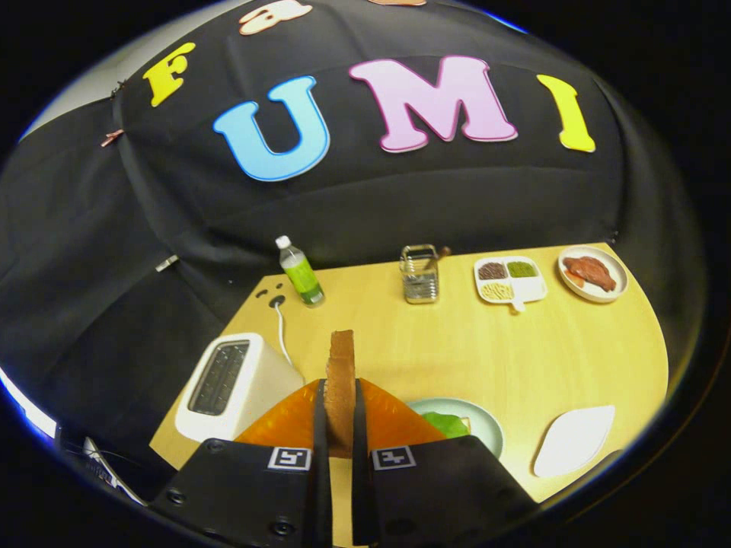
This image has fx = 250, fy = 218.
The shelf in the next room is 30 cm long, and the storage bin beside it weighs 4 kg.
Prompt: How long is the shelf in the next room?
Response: The shelf in the next room is 30 cm long.

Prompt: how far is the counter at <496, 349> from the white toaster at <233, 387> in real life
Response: approx 42.5 centimetres

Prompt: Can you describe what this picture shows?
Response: A robot gripper is held over a wooden table set with a toaster, a bottle, a metal basket and dishes of food, with colourful letters on a black cloth behind it.

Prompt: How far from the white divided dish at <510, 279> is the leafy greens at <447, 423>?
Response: About 37.2 centimetres.

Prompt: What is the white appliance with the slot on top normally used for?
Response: Toasting bread.

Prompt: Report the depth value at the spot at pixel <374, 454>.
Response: 6.2 centimetres from the camera.

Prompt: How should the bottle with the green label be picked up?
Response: Grip it gently around the middle and keep it upright.

